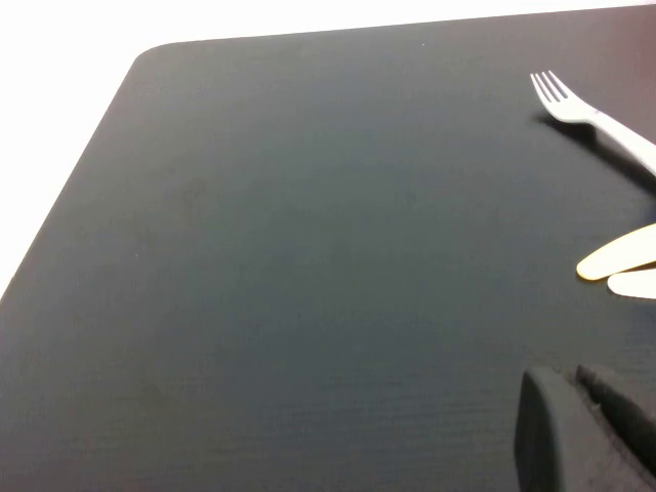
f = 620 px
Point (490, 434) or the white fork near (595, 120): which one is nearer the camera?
Point (490, 434).
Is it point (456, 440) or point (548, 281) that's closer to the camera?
Point (456, 440).
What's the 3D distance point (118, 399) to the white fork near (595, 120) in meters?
Around 0.308 metres.
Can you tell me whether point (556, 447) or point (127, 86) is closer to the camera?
Point (556, 447).
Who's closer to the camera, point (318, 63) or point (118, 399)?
Point (118, 399).
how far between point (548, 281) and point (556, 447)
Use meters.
Around 0.217 metres.
